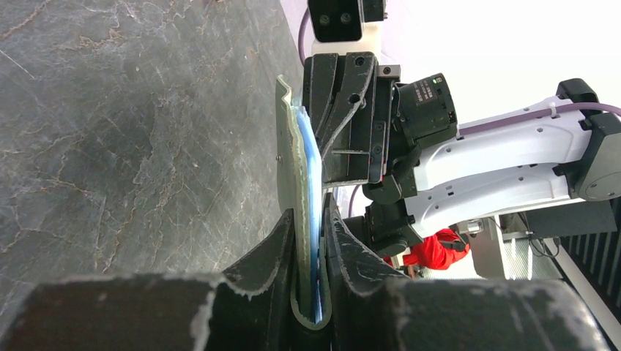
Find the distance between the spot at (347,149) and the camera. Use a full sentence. The camera is separated from the spot at (347,149) by 24.1 cm.
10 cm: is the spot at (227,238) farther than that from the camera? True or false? True.
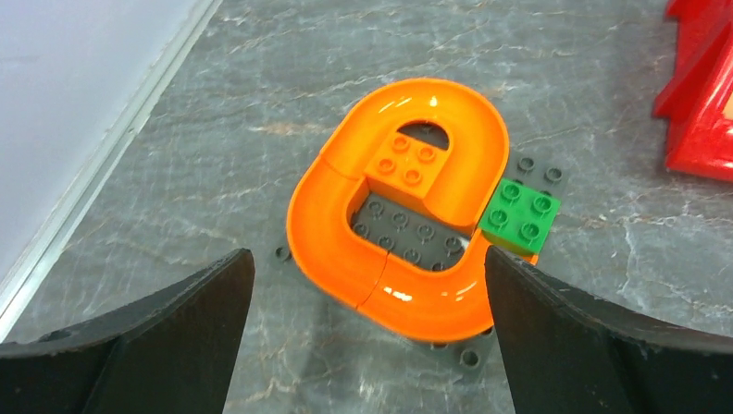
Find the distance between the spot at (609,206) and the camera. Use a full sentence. The camera is separated from the spot at (609,206) by 22.1 cm.
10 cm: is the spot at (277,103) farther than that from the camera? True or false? True.
